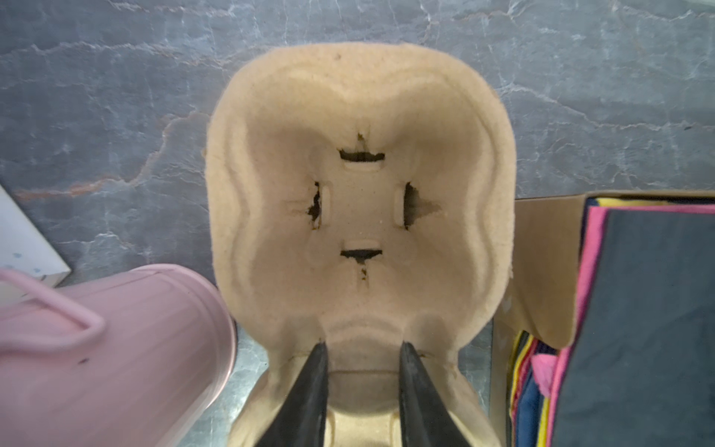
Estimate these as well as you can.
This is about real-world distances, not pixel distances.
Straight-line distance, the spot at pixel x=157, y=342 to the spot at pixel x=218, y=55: 15 cm.
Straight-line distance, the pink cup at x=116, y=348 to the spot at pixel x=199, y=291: 5 cm.
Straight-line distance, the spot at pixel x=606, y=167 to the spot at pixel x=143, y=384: 27 cm.
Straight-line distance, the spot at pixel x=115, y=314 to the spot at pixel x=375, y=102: 13 cm.
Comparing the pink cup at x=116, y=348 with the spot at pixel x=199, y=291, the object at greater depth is the spot at pixel x=199, y=291.
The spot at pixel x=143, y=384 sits 10 cm from the camera.
